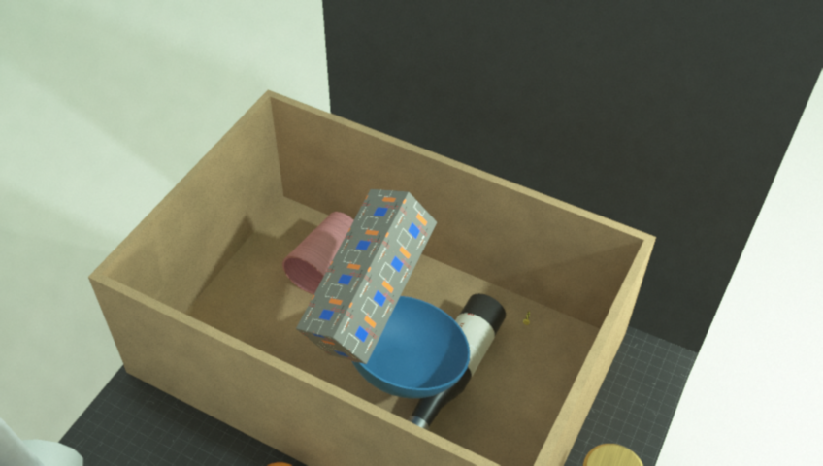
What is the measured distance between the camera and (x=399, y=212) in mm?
1193

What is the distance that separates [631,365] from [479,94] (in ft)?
1.585

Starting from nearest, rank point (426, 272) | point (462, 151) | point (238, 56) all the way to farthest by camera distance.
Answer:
1. point (426, 272)
2. point (462, 151)
3. point (238, 56)

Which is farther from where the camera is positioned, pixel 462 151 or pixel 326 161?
pixel 462 151

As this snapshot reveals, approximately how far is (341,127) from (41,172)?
1385 millimetres

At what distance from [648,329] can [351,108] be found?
0.667 m

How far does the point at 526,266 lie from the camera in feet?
4.530

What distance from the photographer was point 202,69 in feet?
8.950

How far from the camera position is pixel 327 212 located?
60.34 inches

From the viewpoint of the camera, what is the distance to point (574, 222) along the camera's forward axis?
4.159ft

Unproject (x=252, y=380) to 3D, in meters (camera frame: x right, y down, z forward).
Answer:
(-0.192, 0.178, 1.150)

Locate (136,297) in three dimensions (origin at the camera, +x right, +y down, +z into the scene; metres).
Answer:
(-0.336, 0.079, 1.158)

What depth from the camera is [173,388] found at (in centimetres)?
130.1

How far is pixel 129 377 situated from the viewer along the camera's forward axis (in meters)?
1.340

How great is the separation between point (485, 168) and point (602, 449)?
611 mm

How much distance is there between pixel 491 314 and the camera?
1345mm

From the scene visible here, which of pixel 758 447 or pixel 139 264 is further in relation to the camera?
pixel 758 447
